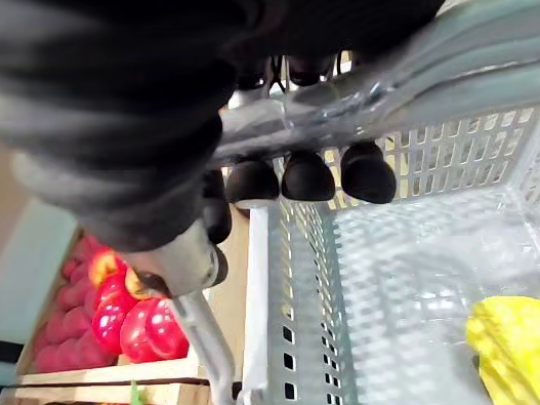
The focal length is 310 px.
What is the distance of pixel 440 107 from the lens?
0.313 ft

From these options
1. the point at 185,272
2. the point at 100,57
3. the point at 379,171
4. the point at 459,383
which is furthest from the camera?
the point at 459,383

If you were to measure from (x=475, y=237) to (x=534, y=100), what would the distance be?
0.27m

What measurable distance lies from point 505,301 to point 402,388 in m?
0.11

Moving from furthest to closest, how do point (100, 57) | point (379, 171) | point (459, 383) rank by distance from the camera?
point (459, 383) → point (379, 171) → point (100, 57)

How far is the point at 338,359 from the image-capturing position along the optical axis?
0.915ft

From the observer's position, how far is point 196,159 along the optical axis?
0.06 meters

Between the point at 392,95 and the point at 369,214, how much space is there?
11.61 inches

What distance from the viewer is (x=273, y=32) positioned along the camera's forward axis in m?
0.07

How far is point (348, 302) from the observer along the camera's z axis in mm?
325

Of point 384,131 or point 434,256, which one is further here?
point 434,256

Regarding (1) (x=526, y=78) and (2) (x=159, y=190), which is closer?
(2) (x=159, y=190)

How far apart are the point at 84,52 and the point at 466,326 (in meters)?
0.33

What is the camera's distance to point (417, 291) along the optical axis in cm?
31.6

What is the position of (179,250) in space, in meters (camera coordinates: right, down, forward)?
(-0.022, 0.012, 0.075)

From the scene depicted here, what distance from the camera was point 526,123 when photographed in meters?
0.28

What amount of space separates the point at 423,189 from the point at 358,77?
0.979 feet

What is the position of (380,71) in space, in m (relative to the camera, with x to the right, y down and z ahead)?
(0.030, -0.036, 0.087)

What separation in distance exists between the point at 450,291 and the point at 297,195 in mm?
260

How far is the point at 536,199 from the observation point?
31.0 centimetres

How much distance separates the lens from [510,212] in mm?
328

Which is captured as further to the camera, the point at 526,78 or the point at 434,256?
the point at 434,256

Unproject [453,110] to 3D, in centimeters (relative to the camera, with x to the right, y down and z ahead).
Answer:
(5.5, -2.8, 9.7)
